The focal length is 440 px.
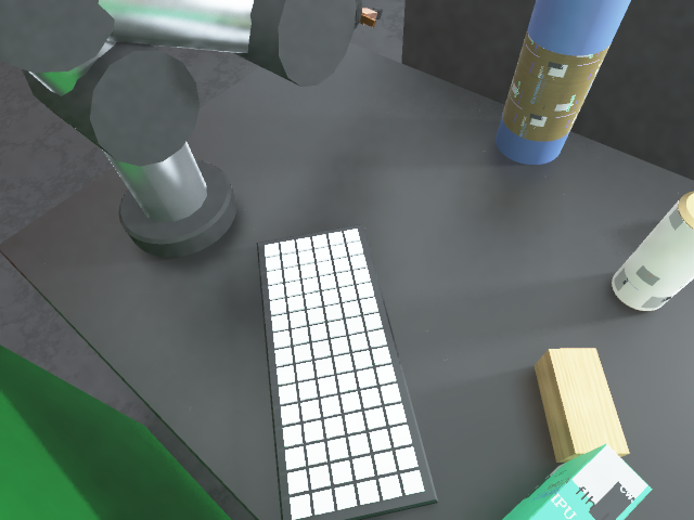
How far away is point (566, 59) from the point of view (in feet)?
1.520

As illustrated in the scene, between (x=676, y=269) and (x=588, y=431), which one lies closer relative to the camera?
(x=588, y=431)

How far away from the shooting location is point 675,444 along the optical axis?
0.389m

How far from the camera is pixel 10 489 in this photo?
332 mm

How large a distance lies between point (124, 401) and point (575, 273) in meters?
1.053

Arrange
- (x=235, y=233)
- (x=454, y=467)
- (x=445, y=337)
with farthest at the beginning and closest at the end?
(x=235, y=233)
(x=445, y=337)
(x=454, y=467)

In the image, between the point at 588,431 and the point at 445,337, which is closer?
the point at 588,431

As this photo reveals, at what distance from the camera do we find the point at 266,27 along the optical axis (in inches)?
14.54

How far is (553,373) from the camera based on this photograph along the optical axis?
15.31 inches

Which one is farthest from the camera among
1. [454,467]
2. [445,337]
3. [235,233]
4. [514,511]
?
[235,233]

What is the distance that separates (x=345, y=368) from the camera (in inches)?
16.73

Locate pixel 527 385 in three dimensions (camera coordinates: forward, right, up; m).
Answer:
(0.424, 0.175, -0.121)

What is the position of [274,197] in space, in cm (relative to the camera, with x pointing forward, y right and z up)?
(57.7, -9.5, 8.2)

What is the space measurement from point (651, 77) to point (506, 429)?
73.4cm

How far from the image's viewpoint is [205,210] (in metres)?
0.523

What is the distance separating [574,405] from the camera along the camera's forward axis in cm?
37.0

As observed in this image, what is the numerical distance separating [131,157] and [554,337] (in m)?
0.448

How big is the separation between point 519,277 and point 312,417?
0.272 metres

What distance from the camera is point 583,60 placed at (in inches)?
18.20

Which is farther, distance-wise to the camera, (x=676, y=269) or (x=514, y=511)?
(x=676, y=269)

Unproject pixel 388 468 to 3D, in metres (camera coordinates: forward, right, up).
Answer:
(0.374, 0.036, -0.178)

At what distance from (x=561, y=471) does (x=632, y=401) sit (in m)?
0.123

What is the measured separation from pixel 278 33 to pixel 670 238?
38.0 centimetres
